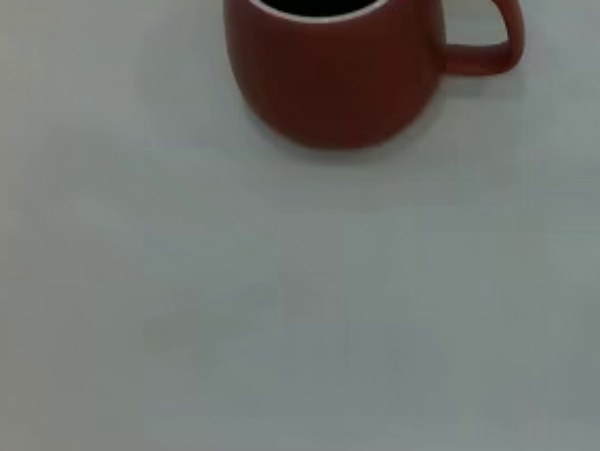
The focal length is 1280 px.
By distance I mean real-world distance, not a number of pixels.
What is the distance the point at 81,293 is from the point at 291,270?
8.7 centimetres

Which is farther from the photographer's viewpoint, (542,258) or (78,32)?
(78,32)

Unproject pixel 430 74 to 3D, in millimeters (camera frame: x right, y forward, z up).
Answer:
(57, 557, 66)

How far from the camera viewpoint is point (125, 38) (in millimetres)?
607

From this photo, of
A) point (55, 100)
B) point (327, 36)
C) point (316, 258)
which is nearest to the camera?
point (327, 36)

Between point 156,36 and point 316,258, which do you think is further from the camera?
point 156,36

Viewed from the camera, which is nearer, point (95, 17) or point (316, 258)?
point (316, 258)

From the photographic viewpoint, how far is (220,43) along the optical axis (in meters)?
0.602

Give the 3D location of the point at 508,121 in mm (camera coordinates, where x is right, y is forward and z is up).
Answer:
(93, 570, 47)

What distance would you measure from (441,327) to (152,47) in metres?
0.195

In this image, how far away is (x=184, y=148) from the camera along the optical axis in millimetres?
573

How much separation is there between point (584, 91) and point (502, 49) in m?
0.045

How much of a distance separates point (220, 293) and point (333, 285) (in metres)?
0.047

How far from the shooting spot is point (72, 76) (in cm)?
59.7

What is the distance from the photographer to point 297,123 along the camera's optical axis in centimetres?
54.7

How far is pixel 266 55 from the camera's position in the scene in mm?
517

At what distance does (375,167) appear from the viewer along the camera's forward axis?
562 mm

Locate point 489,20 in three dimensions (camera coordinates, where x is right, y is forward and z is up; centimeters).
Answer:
(8.9, 59.7, 9.6)

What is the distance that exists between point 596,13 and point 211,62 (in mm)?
182

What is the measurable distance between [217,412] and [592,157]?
0.198 meters

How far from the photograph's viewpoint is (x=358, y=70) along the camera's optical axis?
0.517m

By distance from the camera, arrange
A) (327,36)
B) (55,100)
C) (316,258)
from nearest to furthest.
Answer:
(327,36) < (316,258) < (55,100)

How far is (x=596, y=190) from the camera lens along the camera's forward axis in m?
0.548
